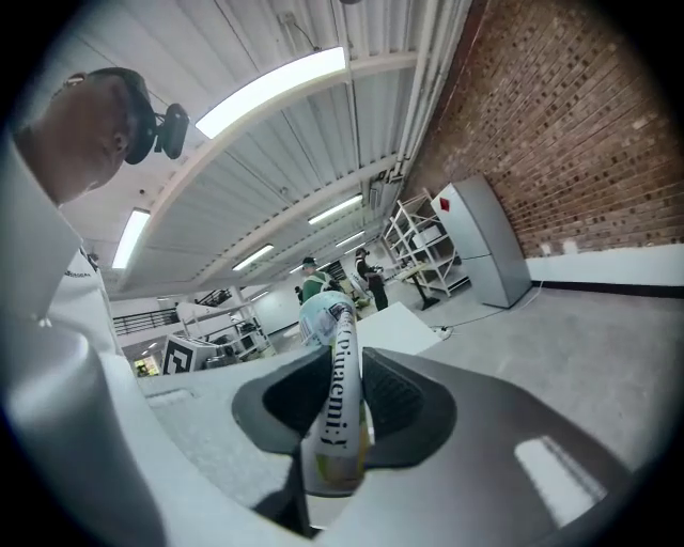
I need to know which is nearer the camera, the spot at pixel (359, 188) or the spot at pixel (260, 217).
The spot at pixel (260, 217), it seems.
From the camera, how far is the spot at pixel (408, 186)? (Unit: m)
3.19 meters from the camera.
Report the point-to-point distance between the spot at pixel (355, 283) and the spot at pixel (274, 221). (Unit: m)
I'd say 1.94 meters.
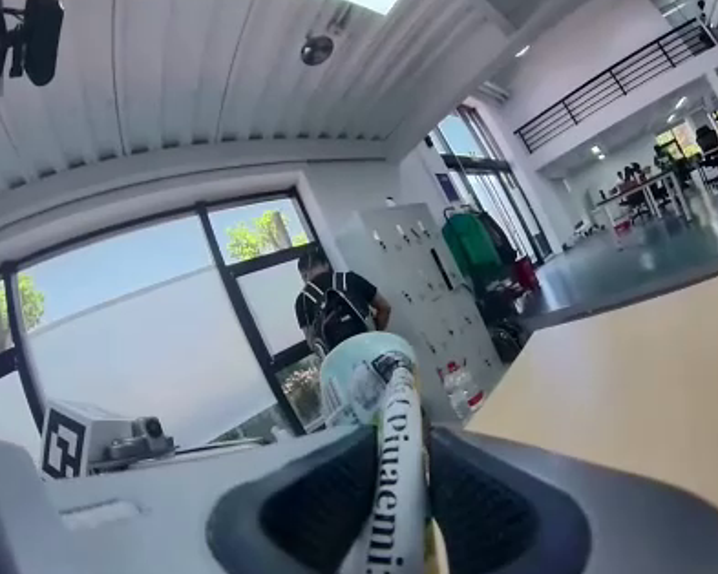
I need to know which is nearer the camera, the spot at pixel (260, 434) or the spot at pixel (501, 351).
The spot at pixel (260, 434), it seems.
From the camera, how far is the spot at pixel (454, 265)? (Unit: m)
2.41 meters from the camera.
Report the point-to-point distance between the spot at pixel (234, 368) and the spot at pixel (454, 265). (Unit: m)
I'd say 2.00 meters.
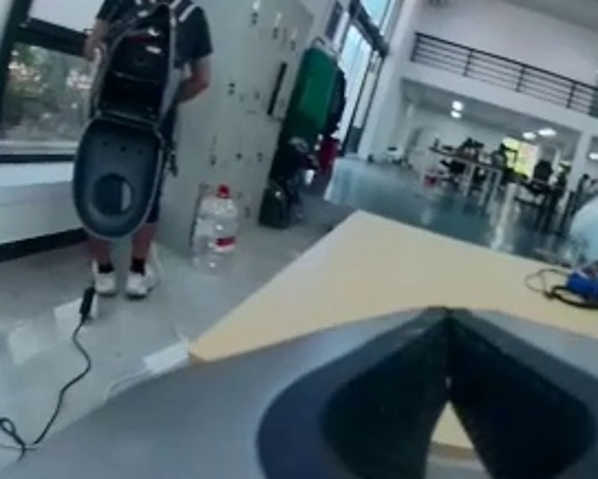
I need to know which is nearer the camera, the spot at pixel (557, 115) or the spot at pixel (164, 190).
The spot at pixel (164, 190), it seems.
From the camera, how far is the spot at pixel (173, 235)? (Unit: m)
2.22 meters from the camera.
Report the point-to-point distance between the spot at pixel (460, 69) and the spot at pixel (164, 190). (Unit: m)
I'd say 4.14 meters.
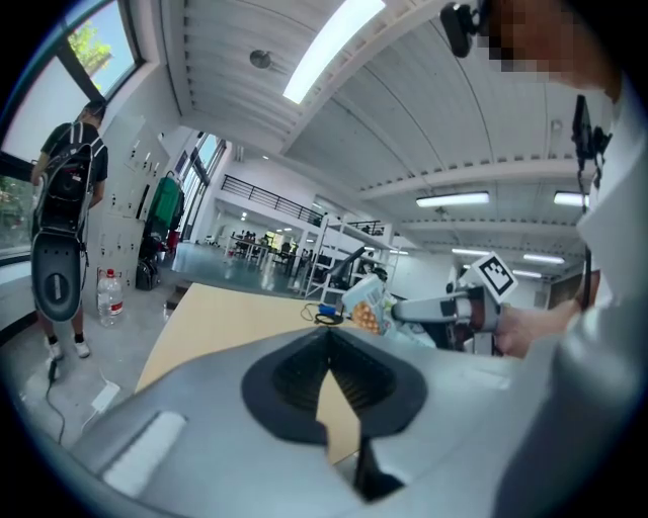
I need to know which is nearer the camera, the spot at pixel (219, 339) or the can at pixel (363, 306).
The can at pixel (363, 306), it seems.
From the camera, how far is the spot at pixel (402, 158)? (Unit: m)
1.85 meters from the camera.
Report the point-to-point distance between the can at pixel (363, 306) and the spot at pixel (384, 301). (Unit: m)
I'd say 0.03 meters.
